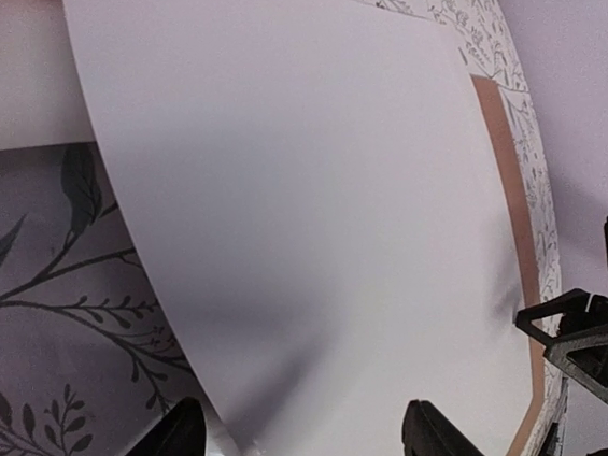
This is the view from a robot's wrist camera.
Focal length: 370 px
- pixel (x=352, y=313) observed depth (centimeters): 15.2
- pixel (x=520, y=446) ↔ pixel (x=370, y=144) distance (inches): 15.0
